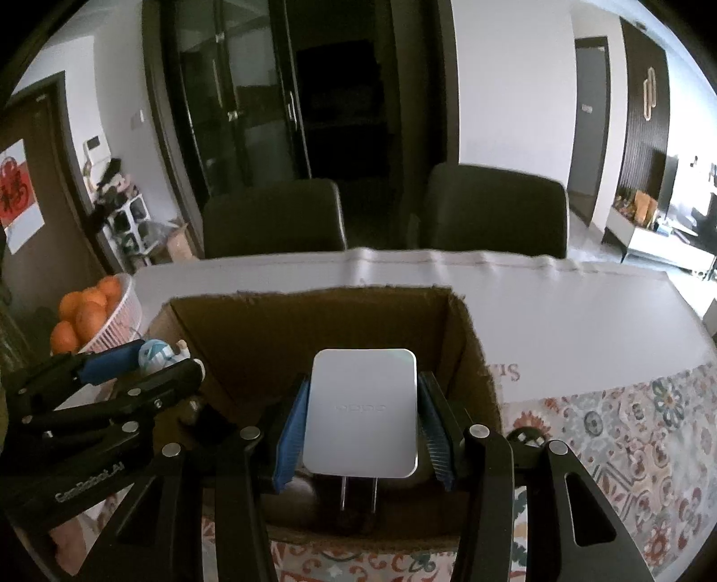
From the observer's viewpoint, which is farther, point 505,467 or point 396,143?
point 396,143

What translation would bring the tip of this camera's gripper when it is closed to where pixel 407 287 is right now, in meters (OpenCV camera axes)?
(0.028, -0.050, 0.049)

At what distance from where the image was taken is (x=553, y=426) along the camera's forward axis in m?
0.225

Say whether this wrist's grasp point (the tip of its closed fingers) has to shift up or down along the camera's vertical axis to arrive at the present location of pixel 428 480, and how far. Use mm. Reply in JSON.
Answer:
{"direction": "down", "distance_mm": 110}

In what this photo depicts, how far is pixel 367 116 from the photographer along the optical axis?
114.6cm

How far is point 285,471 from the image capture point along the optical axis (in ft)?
0.227

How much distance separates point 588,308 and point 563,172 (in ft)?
3.693

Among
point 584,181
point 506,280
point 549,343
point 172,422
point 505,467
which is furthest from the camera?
point 584,181

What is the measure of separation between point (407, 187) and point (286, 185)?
41.00 inches

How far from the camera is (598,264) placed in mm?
419

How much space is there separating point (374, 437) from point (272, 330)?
0.137 meters

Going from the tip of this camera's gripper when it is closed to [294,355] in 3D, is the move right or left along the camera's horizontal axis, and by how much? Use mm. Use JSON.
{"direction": "left", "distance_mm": 58}

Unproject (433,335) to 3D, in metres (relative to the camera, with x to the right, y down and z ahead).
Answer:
(0.051, 0.020, 0.196)

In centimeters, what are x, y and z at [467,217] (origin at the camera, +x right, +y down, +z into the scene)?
(24.7, -21.4, 59.6)

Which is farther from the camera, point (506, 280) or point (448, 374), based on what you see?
point (506, 280)

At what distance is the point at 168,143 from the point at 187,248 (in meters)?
0.691

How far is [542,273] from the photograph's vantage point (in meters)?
0.412

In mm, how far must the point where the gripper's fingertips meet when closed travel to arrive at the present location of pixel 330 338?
81

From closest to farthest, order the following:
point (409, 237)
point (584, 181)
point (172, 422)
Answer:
1. point (172, 422)
2. point (409, 237)
3. point (584, 181)

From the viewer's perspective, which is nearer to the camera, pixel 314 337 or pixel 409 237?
pixel 314 337

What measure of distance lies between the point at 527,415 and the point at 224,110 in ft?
5.523

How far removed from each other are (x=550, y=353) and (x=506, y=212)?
0.406 metres

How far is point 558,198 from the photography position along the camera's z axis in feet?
1.679

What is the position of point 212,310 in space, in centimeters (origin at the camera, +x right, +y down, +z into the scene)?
(-11.9, 0.2, 19.6)

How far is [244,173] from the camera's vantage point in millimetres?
1322

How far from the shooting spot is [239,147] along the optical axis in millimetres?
1209

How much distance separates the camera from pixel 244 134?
115.3 cm
